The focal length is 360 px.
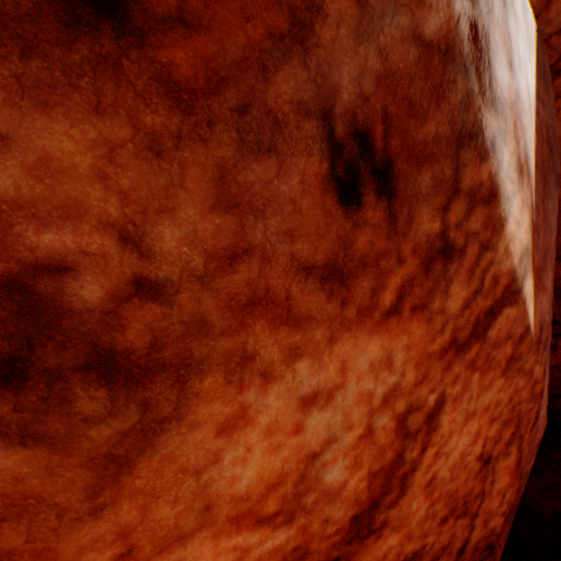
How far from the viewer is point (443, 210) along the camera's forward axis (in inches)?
77.0

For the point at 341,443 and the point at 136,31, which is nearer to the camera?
the point at 136,31

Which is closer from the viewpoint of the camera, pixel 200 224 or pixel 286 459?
pixel 200 224

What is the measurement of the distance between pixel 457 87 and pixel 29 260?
1.98 meters

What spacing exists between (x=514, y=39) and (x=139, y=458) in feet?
11.5

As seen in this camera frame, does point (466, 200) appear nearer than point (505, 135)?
Yes

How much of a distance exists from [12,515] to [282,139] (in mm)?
1638

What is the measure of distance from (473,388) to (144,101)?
2707 millimetres

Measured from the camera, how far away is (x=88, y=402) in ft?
3.95

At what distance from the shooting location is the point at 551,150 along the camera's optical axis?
400cm

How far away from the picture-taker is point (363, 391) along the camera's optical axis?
194 cm

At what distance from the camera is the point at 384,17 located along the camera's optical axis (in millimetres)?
1490

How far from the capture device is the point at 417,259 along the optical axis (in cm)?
193

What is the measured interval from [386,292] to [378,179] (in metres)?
0.57

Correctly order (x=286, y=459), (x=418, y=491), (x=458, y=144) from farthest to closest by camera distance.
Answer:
(x=418, y=491) → (x=458, y=144) → (x=286, y=459)

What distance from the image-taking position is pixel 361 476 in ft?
6.93

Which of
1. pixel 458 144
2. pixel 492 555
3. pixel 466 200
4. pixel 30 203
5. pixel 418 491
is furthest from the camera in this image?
pixel 492 555

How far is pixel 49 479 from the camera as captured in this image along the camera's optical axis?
1.20 meters

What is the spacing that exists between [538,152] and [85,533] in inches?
169

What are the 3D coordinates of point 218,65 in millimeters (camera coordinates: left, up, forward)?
(202, 694, 1196)

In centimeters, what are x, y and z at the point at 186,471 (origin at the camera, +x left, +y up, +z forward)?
(39, -79, 144)

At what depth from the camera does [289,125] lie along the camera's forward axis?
137 cm

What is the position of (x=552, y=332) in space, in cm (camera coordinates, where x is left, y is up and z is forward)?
(-556, -108, 736)
